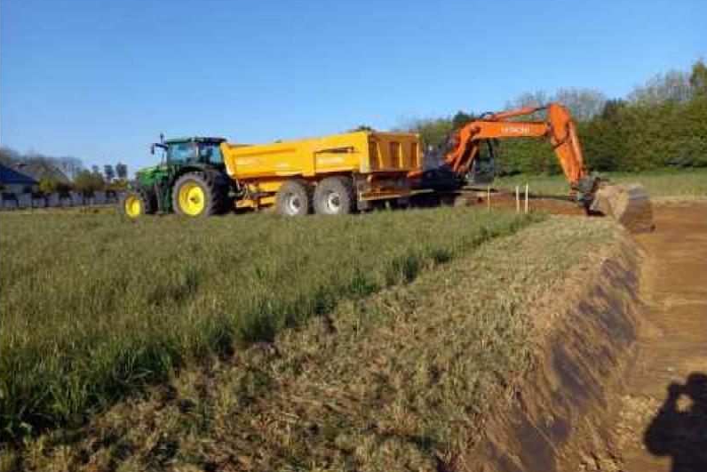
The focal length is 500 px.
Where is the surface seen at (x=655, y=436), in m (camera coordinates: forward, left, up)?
(3.71, -2.26, -1.49)

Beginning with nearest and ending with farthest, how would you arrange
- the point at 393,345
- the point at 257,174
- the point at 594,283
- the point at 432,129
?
the point at 393,345 < the point at 594,283 < the point at 257,174 < the point at 432,129

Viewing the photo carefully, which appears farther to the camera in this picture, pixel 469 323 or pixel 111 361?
pixel 469 323

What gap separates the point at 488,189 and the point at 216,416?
14108 mm

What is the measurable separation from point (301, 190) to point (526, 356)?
10.8m

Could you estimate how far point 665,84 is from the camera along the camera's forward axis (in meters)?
44.1

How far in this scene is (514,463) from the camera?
9.10ft

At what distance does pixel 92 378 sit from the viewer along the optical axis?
290cm

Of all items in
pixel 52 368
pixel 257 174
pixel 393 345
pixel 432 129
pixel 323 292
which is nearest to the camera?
pixel 52 368

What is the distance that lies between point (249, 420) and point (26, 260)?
5.87 metres

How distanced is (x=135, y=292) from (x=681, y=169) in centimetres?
3430

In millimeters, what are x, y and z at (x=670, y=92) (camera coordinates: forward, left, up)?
(43738, -27787, 12627)

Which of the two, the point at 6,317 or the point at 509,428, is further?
the point at 6,317

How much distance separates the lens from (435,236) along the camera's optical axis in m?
8.49

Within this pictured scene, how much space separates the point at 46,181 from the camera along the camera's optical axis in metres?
45.1

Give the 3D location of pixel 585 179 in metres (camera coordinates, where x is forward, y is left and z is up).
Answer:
(13.18, -6.15, 1.51)

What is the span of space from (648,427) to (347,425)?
260cm

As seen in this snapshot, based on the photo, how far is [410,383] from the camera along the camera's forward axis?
10.6 ft

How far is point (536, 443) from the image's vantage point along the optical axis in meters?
3.07

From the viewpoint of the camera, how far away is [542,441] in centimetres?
313

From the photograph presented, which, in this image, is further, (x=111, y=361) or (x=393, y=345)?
(x=393, y=345)

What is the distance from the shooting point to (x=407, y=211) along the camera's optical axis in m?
13.2

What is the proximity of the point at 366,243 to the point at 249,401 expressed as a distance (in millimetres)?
5268
